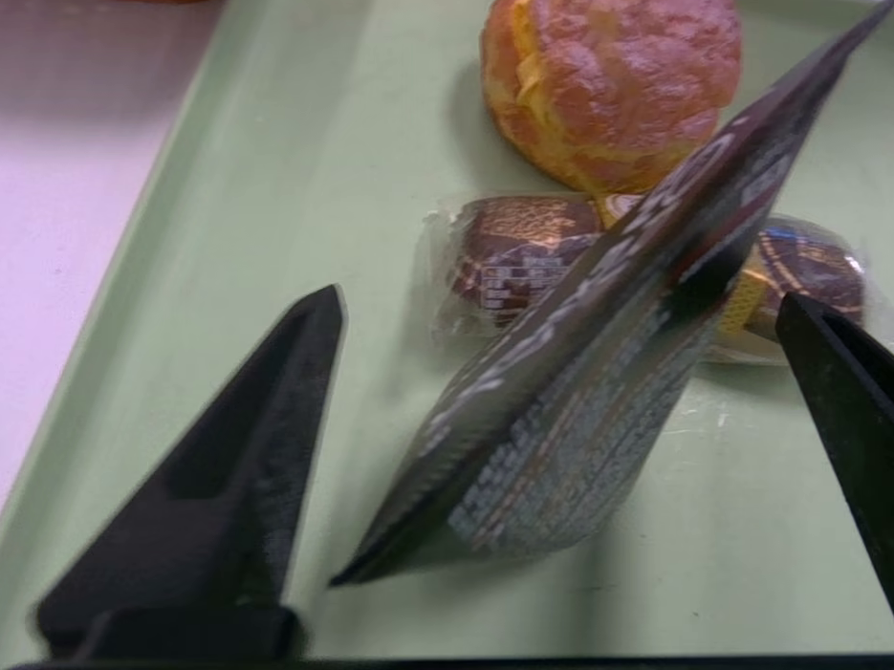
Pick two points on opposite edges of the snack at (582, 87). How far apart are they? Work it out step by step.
Actual span: about 7.4 cm
Edge pixels: (484, 87), (735, 87)
Span in the image = 735 - 484 = 251 px
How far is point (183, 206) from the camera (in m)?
0.19
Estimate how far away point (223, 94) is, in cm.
20.4
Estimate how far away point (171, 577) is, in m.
0.07
